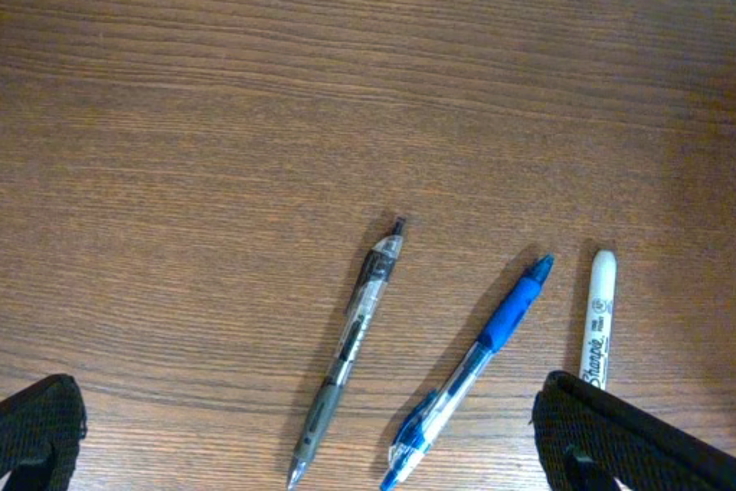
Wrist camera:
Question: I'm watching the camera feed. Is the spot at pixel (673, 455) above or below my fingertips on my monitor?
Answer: below

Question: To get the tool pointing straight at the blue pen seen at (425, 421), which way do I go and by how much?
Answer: right 0.055 meters and down 0.113 meters

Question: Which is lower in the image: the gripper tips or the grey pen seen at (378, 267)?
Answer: the gripper tips

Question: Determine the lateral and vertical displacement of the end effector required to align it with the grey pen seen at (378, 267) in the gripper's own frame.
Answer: right 0.031 meters and down 0.045 meters

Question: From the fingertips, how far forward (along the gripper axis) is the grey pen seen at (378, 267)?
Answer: 0.131 meters

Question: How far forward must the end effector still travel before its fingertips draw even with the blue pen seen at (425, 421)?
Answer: 0.096 meters

